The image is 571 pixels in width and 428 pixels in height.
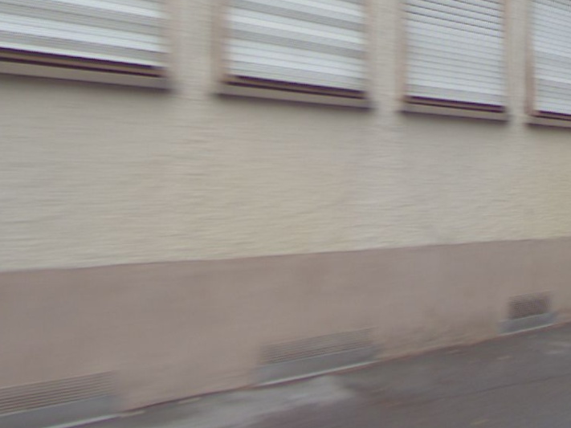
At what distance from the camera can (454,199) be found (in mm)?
5732

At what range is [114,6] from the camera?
4.03m

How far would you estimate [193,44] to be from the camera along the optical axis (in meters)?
4.34

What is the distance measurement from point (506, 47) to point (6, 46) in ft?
12.4

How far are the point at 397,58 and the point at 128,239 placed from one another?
220 cm

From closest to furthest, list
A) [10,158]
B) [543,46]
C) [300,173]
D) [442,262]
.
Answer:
1. [10,158]
2. [300,173]
3. [442,262]
4. [543,46]

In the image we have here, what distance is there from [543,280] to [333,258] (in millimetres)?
2286

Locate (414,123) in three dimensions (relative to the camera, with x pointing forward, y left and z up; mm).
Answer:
(5416, -891, 599)

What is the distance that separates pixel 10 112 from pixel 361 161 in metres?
2.23

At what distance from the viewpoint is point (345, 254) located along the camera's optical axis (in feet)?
16.8

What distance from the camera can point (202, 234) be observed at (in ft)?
14.7

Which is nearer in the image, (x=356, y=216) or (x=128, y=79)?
(x=128, y=79)

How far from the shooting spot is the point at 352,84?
16.5ft

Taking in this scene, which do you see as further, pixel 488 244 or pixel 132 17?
pixel 488 244

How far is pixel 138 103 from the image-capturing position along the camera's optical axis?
4187 millimetres

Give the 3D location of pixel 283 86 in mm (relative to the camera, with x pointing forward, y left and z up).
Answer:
(4843, 7, 751)

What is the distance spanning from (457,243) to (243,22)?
2.35m

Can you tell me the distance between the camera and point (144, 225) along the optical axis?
168 inches

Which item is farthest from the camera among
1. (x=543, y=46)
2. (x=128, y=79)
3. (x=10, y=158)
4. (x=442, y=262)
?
(x=543, y=46)

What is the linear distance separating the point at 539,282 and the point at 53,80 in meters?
4.24

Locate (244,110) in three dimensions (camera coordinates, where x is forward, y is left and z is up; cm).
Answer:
(458, 23, 57)

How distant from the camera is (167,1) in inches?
165

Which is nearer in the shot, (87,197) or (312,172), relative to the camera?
(87,197)
